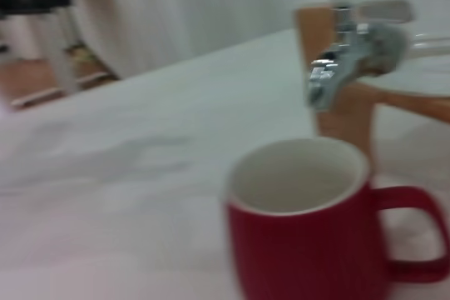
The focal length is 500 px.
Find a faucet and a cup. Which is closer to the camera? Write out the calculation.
Faucet: pixel (351, 55), depth ≈ 28.4 cm
Cup: pixel (321, 237), depth ≈ 24.5 cm
Depths: 24.5 < 28.4
Closer: cup
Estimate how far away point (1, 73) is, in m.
3.202
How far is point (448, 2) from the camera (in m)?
0.273
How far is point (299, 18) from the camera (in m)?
0.375
